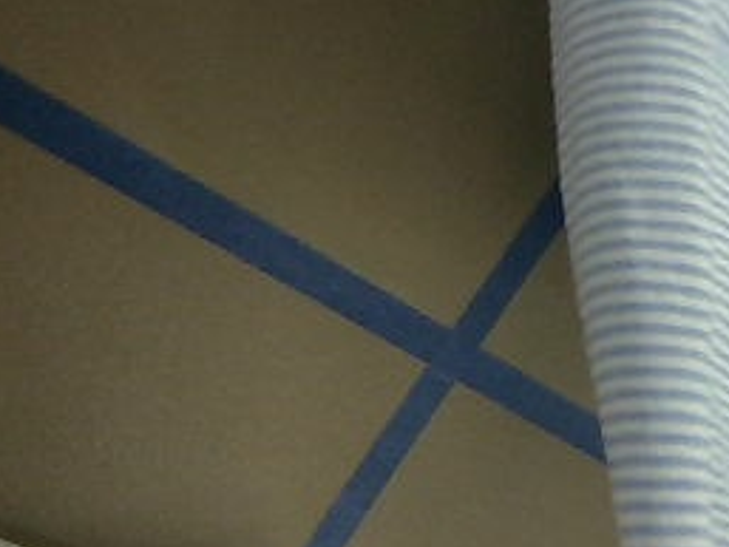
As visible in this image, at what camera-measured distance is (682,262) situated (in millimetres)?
186

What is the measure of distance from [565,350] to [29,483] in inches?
4.90

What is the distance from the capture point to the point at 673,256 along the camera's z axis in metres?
0.19

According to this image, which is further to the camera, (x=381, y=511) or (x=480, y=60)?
(x=381, y=511)

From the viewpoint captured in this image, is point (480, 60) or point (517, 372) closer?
point (480, 60)

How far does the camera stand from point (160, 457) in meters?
0.29

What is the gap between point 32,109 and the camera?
258 mm

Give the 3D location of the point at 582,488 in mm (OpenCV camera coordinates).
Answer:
(56, 56, 343)

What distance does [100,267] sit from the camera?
0.28m

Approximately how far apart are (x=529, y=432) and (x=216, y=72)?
4.82 inches

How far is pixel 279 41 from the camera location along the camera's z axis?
0.889 ft

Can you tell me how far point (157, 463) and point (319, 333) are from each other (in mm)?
43

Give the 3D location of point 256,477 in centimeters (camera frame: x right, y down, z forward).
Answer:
(-2.3, 4.5, 30.5)

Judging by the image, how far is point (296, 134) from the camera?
0.920 ft

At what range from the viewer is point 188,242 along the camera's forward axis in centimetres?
28.0

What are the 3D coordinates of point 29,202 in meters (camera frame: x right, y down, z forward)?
(-0.063, -0.014, 0.264)

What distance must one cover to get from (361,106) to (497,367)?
0.251 ft

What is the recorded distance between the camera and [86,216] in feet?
0.89

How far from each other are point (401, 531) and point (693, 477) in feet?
0.51

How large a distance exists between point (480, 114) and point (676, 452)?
0.13m
